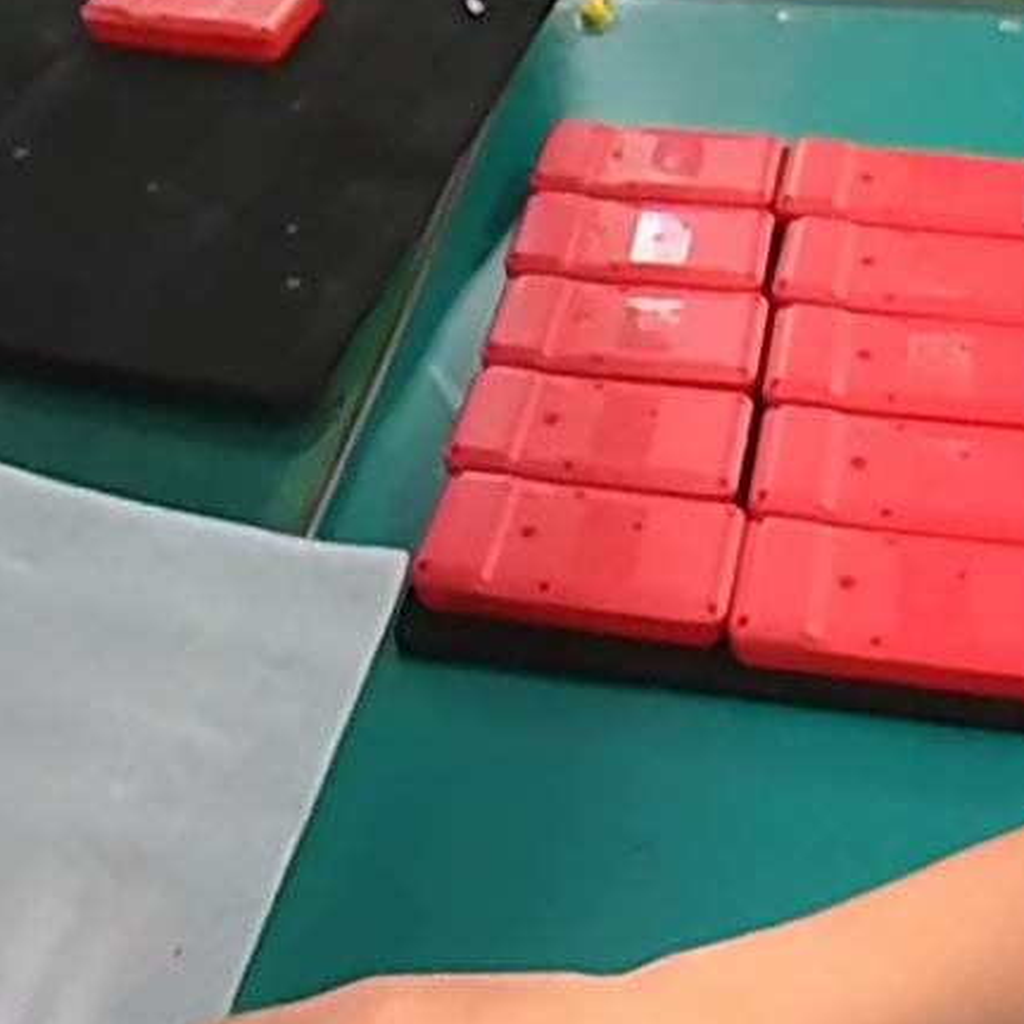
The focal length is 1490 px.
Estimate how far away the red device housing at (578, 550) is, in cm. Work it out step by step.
Edge pixels: (421, 539), (734, 582)
True span ~ 12.2 cm
Apparent span = sqrt((734 - 421)**2 + (582 - 539)**2) = 316 px
Depth = focal length * true span / apparent span = 1490 * 12.2 / 316 = 57.5 cm
